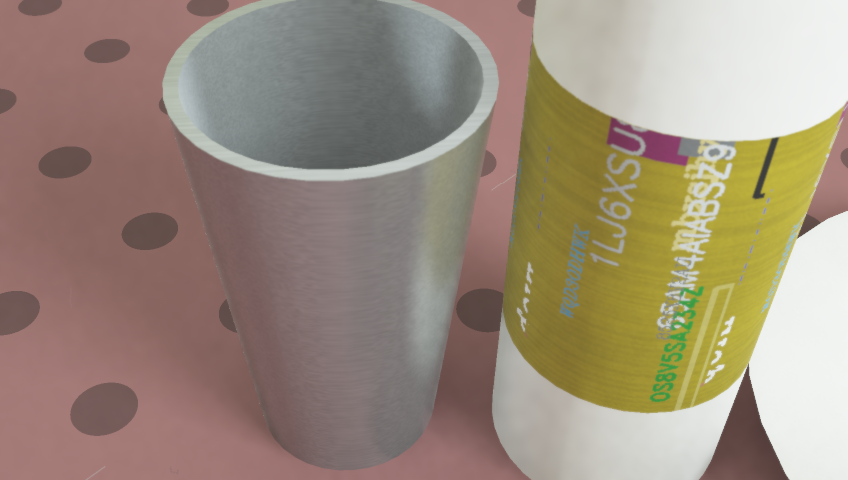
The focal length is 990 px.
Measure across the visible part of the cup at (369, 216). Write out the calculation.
Actual span ~ 5.8 cm
Opposite edges: (216, 265), (479, 181)
Span in the image = sqrt((479 - 216)**2 + (265 - 181)**2) = 276 px
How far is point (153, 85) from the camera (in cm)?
37.2
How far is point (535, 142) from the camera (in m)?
0.192
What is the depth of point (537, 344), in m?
0.219
